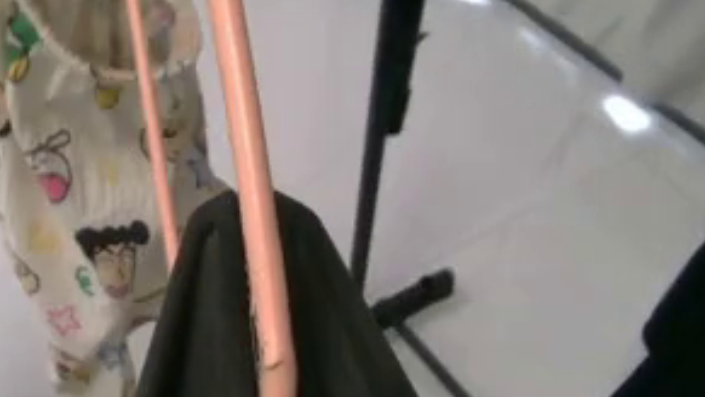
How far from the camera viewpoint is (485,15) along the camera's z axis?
1.85 meters

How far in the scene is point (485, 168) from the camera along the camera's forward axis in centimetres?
155.2

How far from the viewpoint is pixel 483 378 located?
4.145ft

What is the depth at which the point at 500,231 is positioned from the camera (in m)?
1.46

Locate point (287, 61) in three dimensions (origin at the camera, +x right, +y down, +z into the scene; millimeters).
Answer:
(-144, -293, 1708)

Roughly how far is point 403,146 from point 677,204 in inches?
18.99

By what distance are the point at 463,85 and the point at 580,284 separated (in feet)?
1.64

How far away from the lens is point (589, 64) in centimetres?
174.1

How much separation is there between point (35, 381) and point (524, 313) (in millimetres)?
800

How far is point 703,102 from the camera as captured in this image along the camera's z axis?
5.264 ft

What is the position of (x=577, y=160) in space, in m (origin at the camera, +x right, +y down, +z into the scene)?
(0.406, -0.068, 1.580)

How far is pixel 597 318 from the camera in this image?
53.45 inches

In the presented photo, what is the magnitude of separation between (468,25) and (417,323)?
2.554ft

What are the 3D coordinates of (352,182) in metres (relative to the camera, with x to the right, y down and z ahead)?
(-0.005, -0.029, 1.501)

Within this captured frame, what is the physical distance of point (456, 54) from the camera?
5.764 feet

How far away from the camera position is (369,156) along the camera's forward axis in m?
0.98
